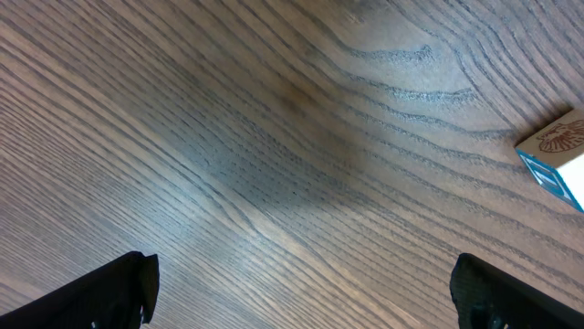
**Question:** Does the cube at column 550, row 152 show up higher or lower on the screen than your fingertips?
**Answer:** Higher

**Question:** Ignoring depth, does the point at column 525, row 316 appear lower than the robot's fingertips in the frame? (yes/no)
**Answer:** Yes

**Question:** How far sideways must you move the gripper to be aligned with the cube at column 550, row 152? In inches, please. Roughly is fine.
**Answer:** Right by 5 in

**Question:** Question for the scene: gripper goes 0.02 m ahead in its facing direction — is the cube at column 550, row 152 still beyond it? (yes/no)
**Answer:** Yes

